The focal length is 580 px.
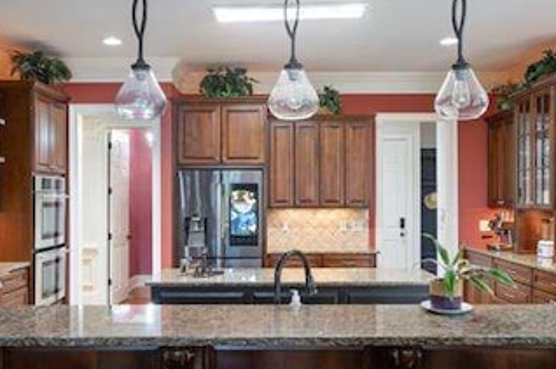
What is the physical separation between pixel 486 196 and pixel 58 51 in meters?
4.86

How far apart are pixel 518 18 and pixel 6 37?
4320 mm

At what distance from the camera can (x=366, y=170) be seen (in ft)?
20.7

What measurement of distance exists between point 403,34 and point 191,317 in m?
3.72

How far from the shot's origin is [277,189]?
6.23 m

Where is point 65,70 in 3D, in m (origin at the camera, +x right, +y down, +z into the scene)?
(-2.00, -1.06, 5.40)

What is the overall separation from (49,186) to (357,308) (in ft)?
12.5

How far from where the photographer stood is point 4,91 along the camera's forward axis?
5.01m

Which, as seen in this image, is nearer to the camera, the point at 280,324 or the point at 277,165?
the point at 280,324

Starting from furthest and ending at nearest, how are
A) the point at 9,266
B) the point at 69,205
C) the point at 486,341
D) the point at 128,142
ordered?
the point at 128,142, the point at 69,205, the point at 9,266, the point at 486,341

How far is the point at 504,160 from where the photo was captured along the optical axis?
20.7ft

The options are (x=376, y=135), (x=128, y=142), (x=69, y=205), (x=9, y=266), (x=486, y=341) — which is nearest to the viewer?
(x=486, y=341)

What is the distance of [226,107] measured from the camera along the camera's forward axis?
591cm

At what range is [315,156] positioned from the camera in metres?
6.26

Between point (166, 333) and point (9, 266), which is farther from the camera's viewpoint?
point (9, 266)

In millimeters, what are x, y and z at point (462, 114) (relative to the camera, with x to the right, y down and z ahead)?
(745, -281, 2373)

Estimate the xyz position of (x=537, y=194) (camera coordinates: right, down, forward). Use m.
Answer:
(2.41, 0.10, 5.43)

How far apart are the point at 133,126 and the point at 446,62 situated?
146 inches

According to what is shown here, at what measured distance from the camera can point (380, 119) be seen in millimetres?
6797

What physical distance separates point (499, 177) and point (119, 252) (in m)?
4.81

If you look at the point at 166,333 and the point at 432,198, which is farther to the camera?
the point at 432,198

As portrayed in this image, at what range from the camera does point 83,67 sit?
576 centimetres

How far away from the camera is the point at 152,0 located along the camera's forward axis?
13.6 ft
